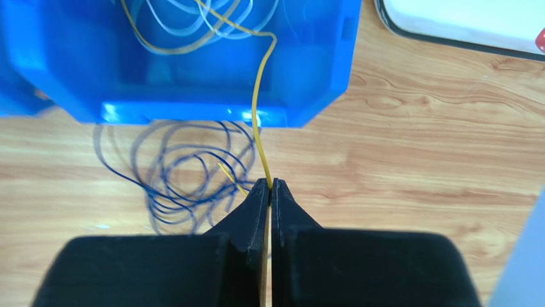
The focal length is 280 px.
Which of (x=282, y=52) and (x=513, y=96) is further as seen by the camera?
(x=513, y=96)

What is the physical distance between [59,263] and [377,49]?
29.3 cm

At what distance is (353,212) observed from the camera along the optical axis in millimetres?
327

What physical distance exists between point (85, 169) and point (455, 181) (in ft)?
1.372

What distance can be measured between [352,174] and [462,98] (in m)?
0.156

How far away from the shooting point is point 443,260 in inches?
1.24

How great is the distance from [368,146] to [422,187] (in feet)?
0.347

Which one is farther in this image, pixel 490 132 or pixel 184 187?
pixel 490 132

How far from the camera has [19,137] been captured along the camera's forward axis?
21.4 cm

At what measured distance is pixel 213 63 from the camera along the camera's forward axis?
0.756 ft

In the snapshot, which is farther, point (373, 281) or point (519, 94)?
point (519, 94)

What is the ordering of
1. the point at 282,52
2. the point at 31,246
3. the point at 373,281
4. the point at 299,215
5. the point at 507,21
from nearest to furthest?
the point at 373,281 → the point at 299,215 → the point at 282,52 → the point at 31,246 → the point at 507,21

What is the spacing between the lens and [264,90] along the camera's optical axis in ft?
0.812

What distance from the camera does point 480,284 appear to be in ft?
1.461

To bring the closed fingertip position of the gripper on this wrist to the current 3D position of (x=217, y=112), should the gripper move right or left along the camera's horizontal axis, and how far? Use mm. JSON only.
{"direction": "left", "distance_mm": 36}

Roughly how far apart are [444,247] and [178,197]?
25.8cm

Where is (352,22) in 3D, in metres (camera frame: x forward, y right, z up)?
(0.140, 0.042, 0.066)

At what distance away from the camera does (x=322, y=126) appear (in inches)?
11.03

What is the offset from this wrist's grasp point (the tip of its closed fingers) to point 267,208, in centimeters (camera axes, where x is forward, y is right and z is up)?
(-4.9, 0.0, -0.3)

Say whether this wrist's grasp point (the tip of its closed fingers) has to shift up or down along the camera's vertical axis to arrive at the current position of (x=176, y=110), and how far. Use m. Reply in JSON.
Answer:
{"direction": "up", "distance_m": 0.046}

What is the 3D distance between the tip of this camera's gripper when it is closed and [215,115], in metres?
0.074

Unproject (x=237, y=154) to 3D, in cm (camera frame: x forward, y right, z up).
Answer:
(26.6, -3.0, -0.3)

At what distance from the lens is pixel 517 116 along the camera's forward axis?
0.346m

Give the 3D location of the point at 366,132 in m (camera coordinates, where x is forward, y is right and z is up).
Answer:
(0.296, 0.104, 0.021)

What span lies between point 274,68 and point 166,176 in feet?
0.455

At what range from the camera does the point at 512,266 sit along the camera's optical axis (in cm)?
45.3

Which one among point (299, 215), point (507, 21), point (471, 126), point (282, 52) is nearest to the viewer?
point (299, 215)
